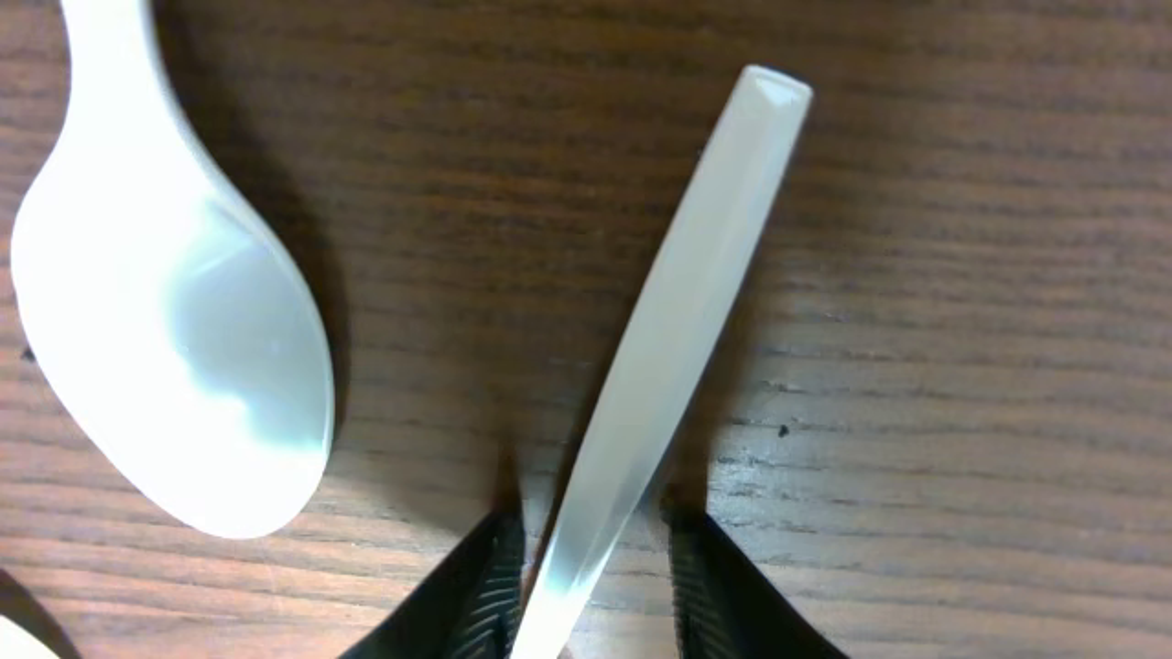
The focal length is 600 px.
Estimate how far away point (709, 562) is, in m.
0.074
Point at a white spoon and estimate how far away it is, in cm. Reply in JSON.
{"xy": [173, 321], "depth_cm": 7.3}
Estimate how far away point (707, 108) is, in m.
0.065
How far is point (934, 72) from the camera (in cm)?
6.4
